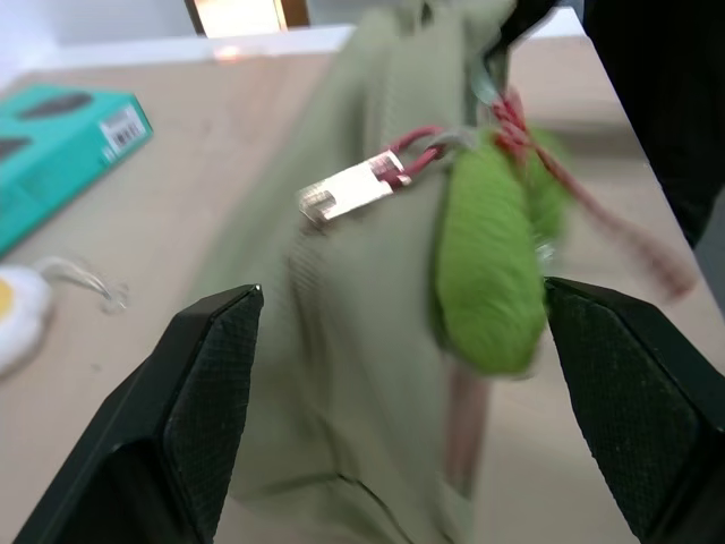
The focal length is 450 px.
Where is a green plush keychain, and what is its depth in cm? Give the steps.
Position in the image: (504, 206)
Opposite edges: (438, 243), (535, 261)
Size in pixels = √((535 - 438)² + (261 - 243)²) = 99 px
True size ≈ 2.1 cm
Distance from the camera = focal length · true size / size in pixels = 450 · 2.1 / 99 = 9.5 cm
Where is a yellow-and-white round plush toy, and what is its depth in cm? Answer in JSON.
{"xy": [26, 294], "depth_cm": 28.6}
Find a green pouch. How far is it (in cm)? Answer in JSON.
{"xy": [341, 456], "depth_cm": 12.6}
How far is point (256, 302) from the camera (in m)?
0.096
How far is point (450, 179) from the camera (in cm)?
10.6
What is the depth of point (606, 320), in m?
0.076
